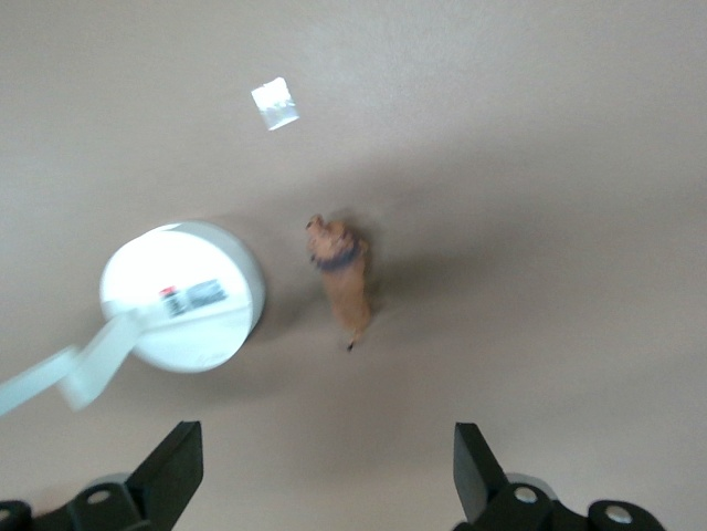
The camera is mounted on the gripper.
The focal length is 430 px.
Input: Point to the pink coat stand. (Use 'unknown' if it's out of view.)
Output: unknown
